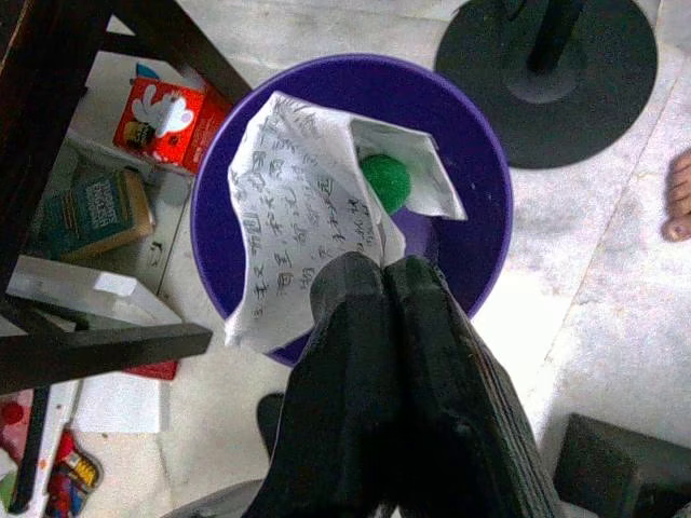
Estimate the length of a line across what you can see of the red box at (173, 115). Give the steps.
Physical size ≈ 11.4 cm
Opposite edges: (157, 162), (184, 87)
Size in the image = √((184 - 157)² + (162 - 87)²) = 80 px
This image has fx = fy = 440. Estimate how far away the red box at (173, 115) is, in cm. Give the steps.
Distance = focal length × physical size / size in the image = 440 × 11.4 / 80 = 62.7 cm
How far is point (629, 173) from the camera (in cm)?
60.4
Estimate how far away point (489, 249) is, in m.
0.369
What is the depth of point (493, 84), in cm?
63.5
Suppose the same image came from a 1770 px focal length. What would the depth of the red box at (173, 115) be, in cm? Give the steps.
Distance = focal length × physical size / size in the image = 1770 × 11.4 / 80 = 252.2 cm
